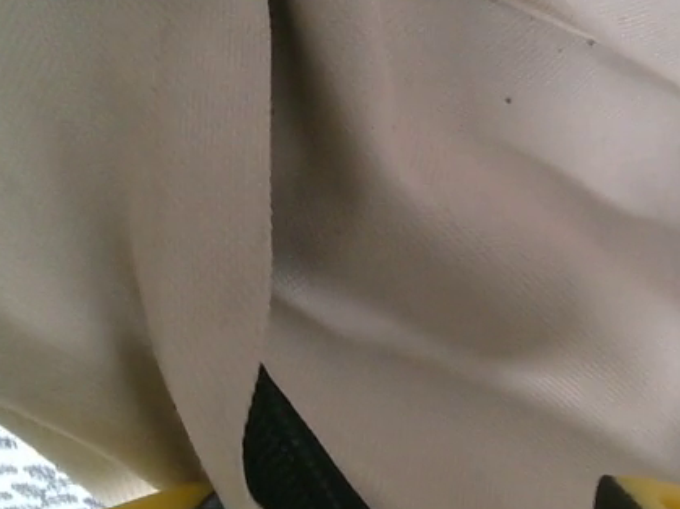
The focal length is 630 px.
Can you tell how far the spot at (250, 193) is from the camera?
(A) 351 millimetres
(B) 723 millimetres
(C) 171 millimetres
(D) 83 millimetres
(D)
Can you tell how far the spot at (216, 475) is from the camera?
(A) 30 millimetres
(B) 139 millimetres
(C) 50 millimetres
(D) 83 millimetres
(D)
Can you tell how far the spot at (383, 224) is from the camera?
(A) 105 millimetres
(B) 75 millimetres
(A)
